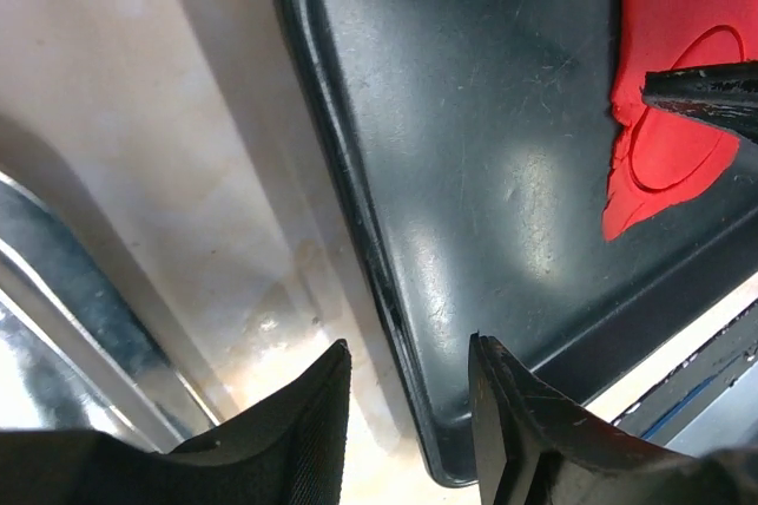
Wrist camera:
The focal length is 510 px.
how far do I still have to push forward to be even with the dough at x=676, y=130
Roughly is fine. Write numbers in words.
Answer:
four inches
How far do the fingertips need to slide left or right to match up with the dough at x=676, y=130? Roughly is fine. Write numbers in words.
Answer:
four inches right
